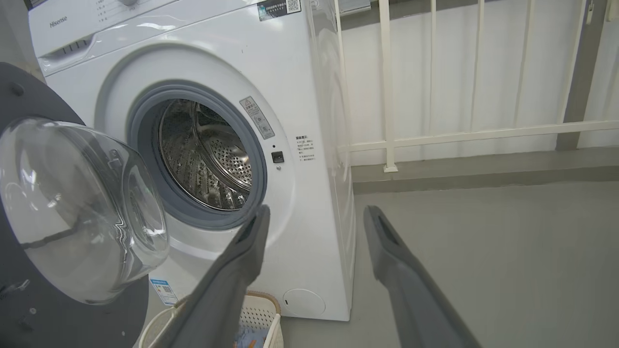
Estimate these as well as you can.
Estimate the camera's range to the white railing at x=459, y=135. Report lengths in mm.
Roughly 1114 mm.
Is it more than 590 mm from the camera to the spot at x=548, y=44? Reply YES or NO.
YES.
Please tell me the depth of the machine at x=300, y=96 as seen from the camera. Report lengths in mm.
Roughly 379 mm.
